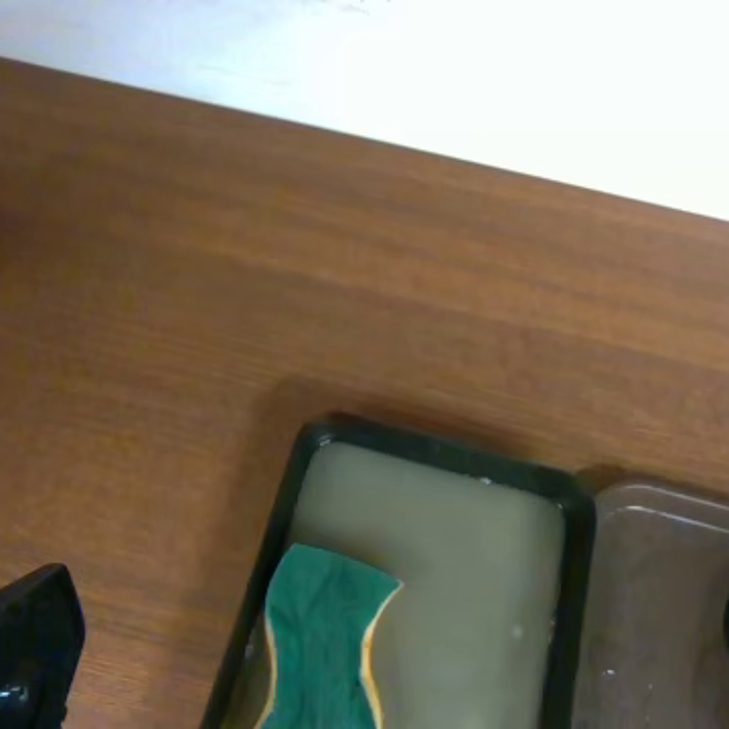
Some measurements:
<question>Give the horizontal offset in the image from the fingertips to the green sponge. [cm]</question>
<answer>The arm's lateral step to align the jaws with the green sponge is 4.5cm left.</answer>
<question>Does the TCP fall short of the green sponge after 15cm along its heading? Answer yes or no.</question>
<answer>yes</answer>
